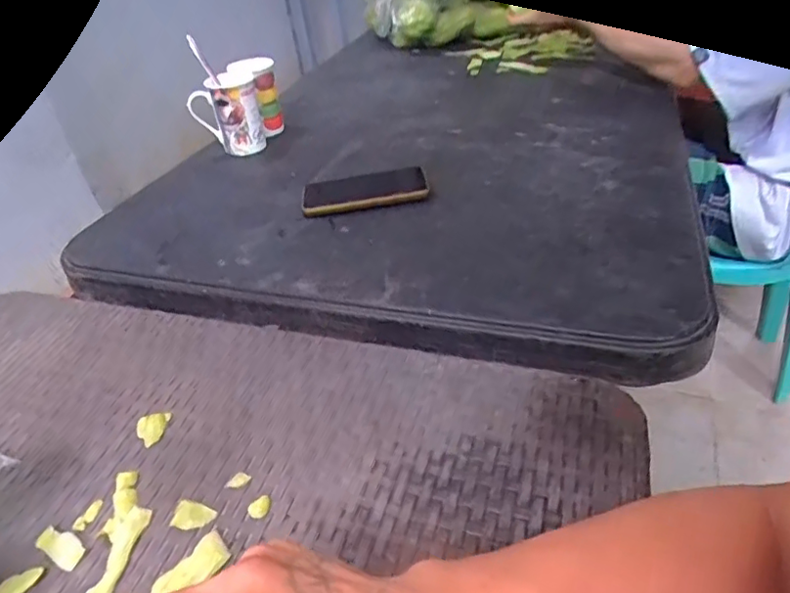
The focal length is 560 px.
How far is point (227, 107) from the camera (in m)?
0.837
